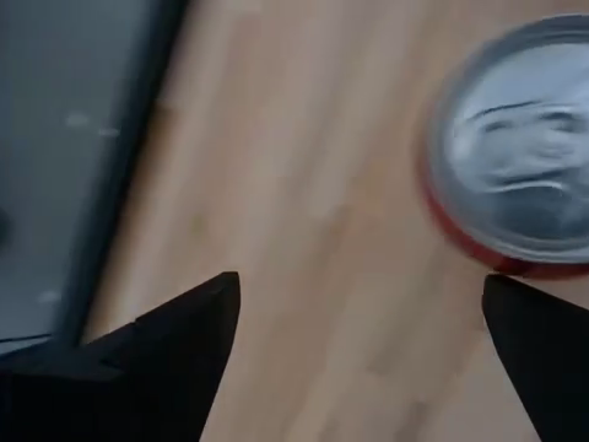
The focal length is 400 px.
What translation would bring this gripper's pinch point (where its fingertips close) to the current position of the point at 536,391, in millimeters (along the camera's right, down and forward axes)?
(32, 16, -28)

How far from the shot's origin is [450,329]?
0.663 feet

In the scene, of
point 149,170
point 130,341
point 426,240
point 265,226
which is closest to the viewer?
point 130,341

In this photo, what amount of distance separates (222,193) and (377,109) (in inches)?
4.46

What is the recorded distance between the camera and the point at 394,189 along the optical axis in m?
0.22

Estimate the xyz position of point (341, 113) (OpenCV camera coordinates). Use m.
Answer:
(0.028, -0.063, 0.231)

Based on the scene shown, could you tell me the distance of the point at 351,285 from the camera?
0.23m

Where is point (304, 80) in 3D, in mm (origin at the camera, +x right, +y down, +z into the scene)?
(7, -85, 242)

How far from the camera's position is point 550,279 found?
18.1 centimetres

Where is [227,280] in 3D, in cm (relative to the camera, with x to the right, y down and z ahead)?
(-1.6, 1.5, 9.9)

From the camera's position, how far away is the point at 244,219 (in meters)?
0.26

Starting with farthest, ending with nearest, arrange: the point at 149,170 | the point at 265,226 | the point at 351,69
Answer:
the point at 149,170, the point at 265,226, the point at 351,69

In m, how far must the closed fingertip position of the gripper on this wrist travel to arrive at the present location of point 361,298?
0.12

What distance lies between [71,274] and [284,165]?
0.18 metres

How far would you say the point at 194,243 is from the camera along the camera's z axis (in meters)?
0.28

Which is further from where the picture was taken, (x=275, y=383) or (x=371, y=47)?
(x=275, y=383)

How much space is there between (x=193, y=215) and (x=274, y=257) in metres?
0.07

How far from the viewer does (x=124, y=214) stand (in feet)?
1.00

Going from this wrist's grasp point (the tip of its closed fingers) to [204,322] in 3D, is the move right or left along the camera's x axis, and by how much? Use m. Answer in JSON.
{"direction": "left", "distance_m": 0.038}

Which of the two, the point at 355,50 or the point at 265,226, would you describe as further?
the point at 265,226

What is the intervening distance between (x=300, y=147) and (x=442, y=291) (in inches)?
4.61

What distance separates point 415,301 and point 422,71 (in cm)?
12.5

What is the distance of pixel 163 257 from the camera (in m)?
0.29

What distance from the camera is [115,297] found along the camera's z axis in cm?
30.8

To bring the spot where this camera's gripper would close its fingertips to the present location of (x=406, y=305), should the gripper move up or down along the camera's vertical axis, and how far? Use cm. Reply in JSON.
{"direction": "down", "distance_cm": 2.6}

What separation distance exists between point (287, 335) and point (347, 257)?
63 mm

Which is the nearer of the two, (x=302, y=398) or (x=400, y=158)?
(x=400, y=158)
